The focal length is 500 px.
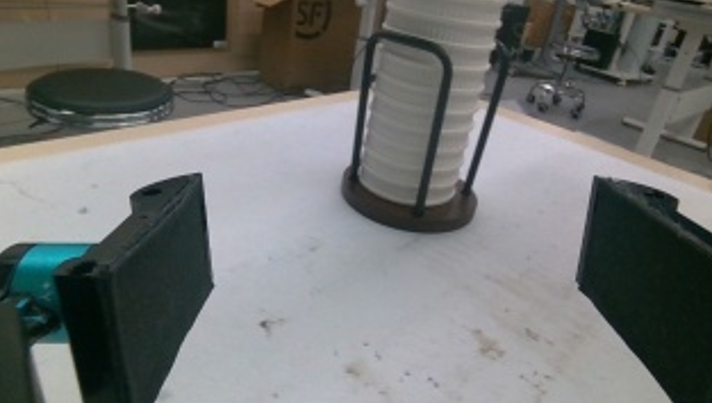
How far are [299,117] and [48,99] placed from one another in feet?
2.615

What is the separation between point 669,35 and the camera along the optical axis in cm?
406.6

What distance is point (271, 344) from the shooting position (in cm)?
23.9

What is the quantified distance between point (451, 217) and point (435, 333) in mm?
116

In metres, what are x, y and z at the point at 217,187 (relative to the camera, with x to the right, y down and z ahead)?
(-0.104, -0.010, 0.368)

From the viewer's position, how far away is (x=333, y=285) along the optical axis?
287mm

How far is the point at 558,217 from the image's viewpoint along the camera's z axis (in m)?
0.411

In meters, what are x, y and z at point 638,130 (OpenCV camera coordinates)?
(1.742, -0.435, 3.051)

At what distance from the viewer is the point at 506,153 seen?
0.530 m

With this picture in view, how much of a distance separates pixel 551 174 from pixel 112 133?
41.5 centimetres

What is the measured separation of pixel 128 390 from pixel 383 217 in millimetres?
296

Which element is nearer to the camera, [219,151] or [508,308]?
[508,308]

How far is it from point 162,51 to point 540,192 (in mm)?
2522

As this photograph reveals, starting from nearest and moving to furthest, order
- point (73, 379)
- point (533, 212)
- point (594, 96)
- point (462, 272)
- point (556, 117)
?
point (73, 379) < point (462, 272) < point (533, 212) < point (556, 117) < point (594, 96)

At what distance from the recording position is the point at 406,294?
0.289 meters

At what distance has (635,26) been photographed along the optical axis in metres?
3.875

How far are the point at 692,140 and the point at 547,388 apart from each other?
3415 mm

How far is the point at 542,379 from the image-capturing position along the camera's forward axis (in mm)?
246

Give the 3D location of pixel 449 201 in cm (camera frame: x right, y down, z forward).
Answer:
(7.1, 0.0, 37.8)

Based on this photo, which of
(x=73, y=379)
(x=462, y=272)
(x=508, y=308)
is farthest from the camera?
(x=462, y=272)

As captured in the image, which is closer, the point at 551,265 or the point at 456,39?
the point at 456,39

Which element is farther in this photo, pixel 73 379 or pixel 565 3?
pixel 565 3

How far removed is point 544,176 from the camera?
489mm
